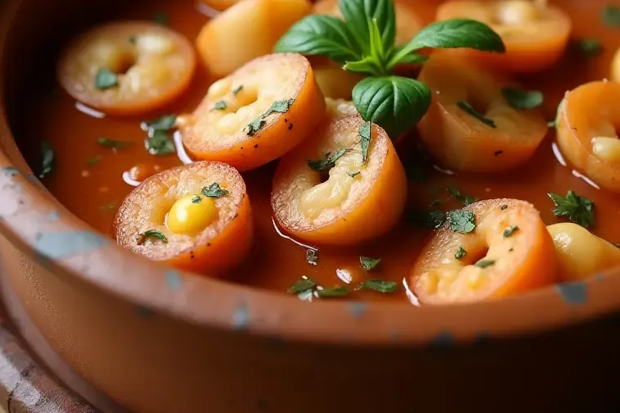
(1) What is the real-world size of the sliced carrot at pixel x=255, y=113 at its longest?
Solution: 3.9 cm
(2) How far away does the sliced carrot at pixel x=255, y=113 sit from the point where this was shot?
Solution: 47.9 cm
